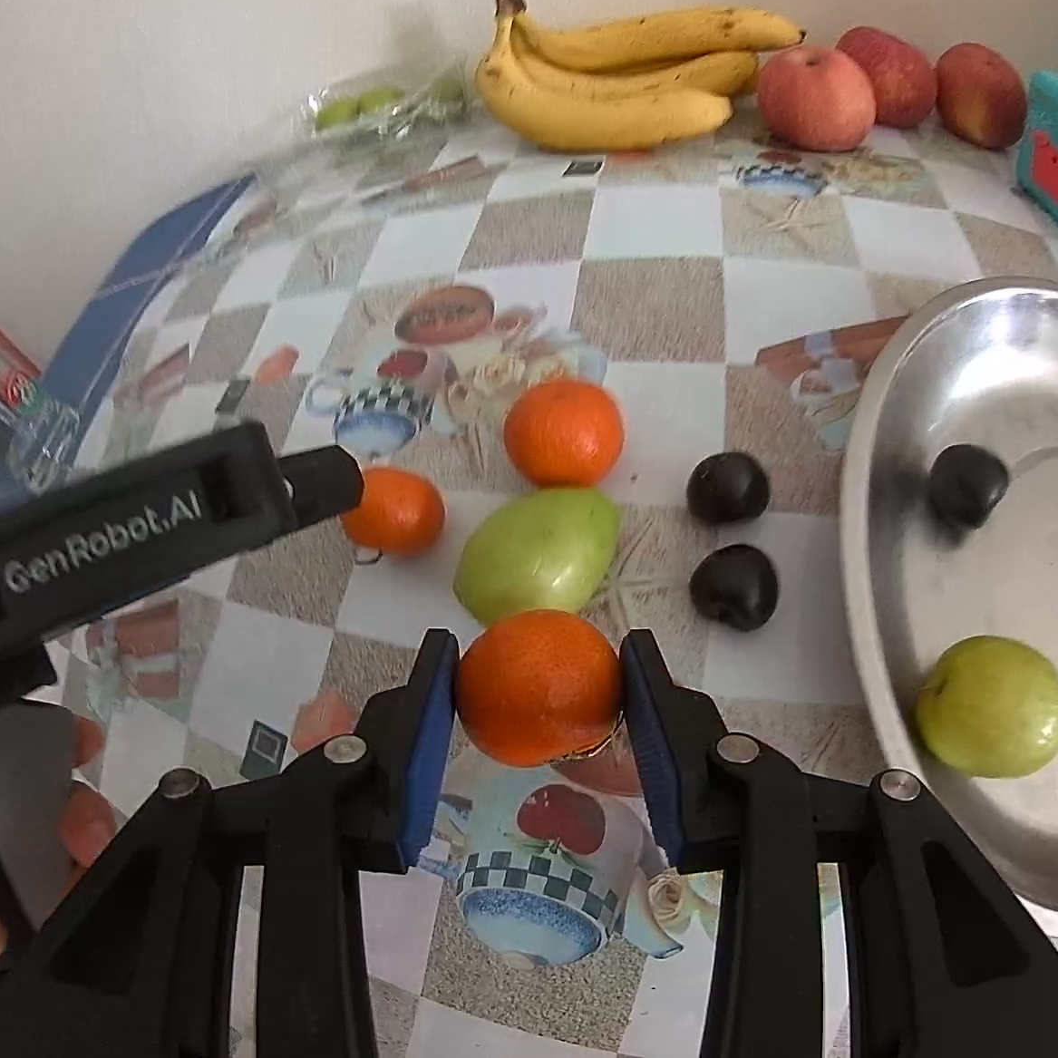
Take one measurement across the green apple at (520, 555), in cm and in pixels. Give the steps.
Actual size ≈ 4.6 cm
Edge pixels: (458, 565), (616, 542)
Apparent size = √((616 − 458)² + (565 − 542)²) = 160 px
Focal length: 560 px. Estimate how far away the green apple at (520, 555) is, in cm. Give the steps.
Distance from the camera = focal length × actual size ÷ apparent size = 560 × 4.6 ÷ 160 = 16.1 cm
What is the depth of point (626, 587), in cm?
17.7
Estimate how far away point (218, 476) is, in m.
0.09
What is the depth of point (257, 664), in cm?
20.1
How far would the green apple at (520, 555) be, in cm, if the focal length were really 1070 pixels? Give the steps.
Distance from the camera = focal length × actual size ÷ apparent size = 1070 × 4.6 ÷ 160 = 30.8 cm
